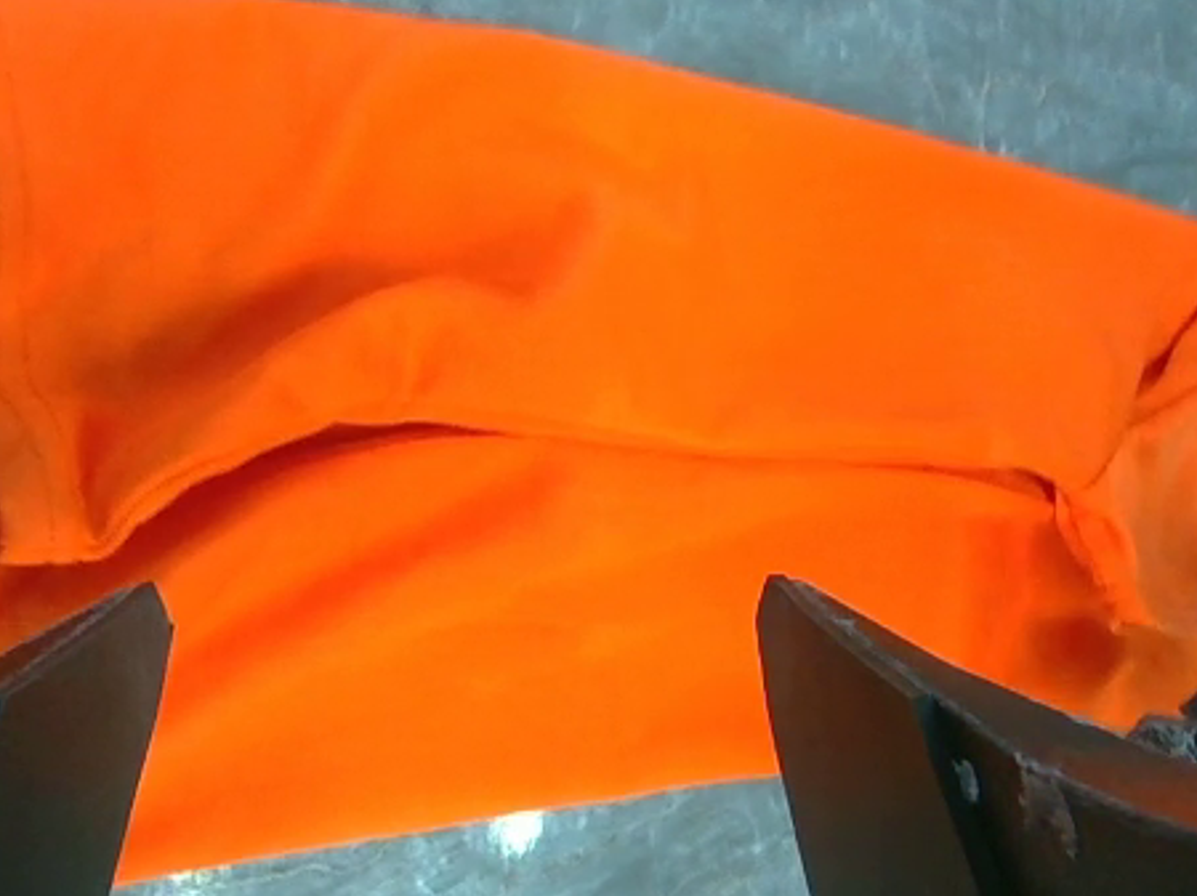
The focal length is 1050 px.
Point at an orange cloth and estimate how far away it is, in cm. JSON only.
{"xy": [458, 354], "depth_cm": 24.7}
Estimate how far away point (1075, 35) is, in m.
0.378
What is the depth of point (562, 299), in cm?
25.6
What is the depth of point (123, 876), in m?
0.239
